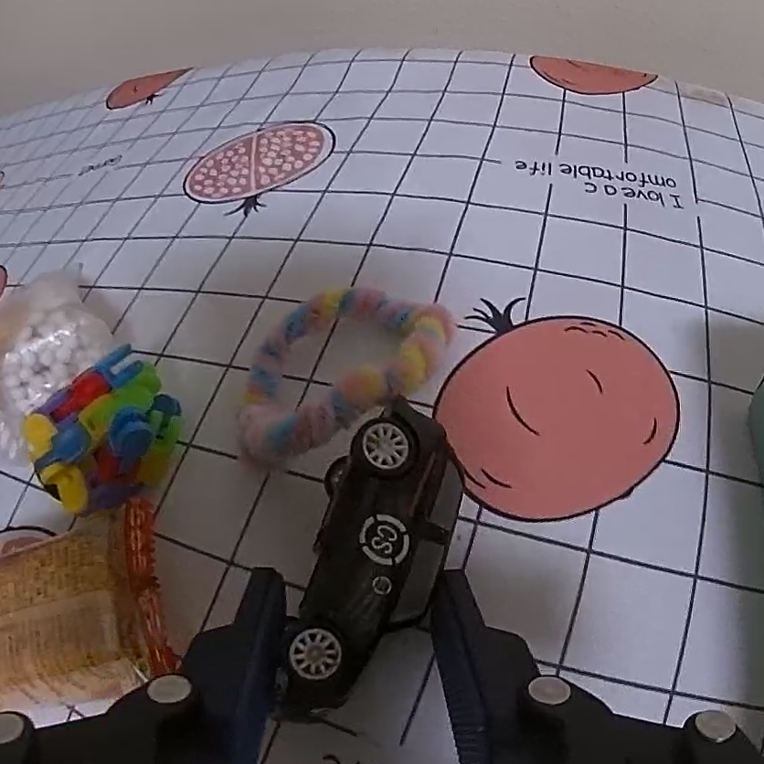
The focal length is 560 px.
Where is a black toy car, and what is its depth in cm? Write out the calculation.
Pixel: (395, 492)
Edge pixels: (339, 705), (413, 407)
Span in pixels = sqrt((413 - 339)**2 + (705 - 407)**2) = 307 px
Actual span ~ 6.5 cm
Depth = focal length * actual span / span in pixels = 560 * 6.5 / 307 = 11.9 cm
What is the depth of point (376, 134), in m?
0.227
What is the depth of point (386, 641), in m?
0.129
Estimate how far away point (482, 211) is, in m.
0.190
